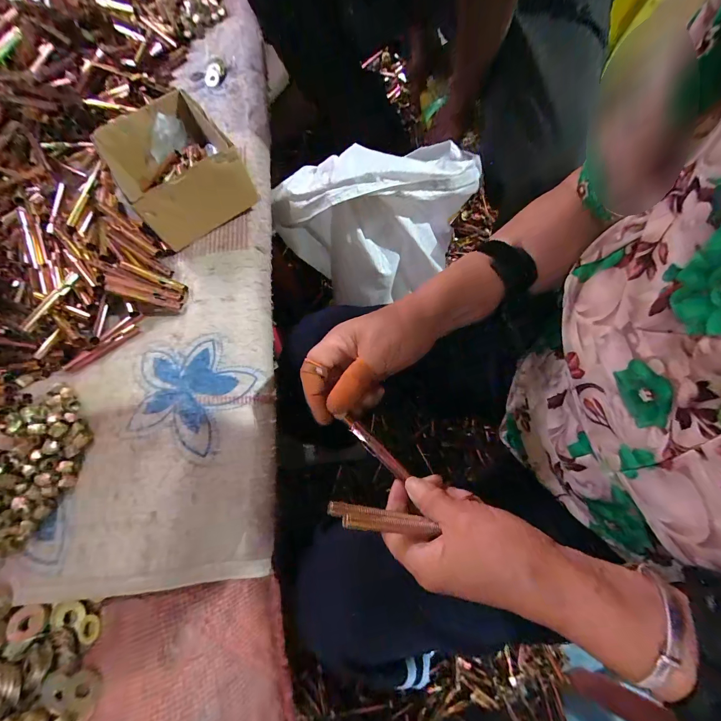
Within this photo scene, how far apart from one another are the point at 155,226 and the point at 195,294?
89 millimetres

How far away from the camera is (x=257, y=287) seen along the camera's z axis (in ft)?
1.26

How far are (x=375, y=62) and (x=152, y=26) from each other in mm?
524

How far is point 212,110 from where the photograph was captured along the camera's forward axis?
524 mm

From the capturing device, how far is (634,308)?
0.20 meters

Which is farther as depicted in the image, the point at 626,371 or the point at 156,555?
the point at 156,555

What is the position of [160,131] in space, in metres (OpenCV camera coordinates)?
(-0.263, -0.300, 0.425)

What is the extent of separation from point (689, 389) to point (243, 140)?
0.57 meters

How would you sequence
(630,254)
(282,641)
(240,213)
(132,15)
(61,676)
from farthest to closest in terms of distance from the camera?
(132,15)
(240,213)
(282,641)
(61,676)
(630,254)

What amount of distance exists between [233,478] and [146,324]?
21.4 centimetres

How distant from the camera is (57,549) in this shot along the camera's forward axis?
27.3 centimetres

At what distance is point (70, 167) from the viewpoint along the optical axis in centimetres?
49.5

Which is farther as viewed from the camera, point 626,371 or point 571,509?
point 571,509

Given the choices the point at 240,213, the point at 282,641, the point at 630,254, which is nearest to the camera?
the point at 630,254

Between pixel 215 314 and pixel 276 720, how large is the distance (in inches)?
14.97

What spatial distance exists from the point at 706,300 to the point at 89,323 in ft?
1.78

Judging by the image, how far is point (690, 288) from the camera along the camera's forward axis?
0.17 m

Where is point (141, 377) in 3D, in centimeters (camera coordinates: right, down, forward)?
(-22.2, 1.7, 32.9)

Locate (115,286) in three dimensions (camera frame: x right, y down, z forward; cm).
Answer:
(-27.4, -8.3, 36.4)

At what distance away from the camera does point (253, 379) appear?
34.0 centimetres

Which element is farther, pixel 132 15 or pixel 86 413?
pixel 132 15

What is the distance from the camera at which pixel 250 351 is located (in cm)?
35.0

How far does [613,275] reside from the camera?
22.2cm
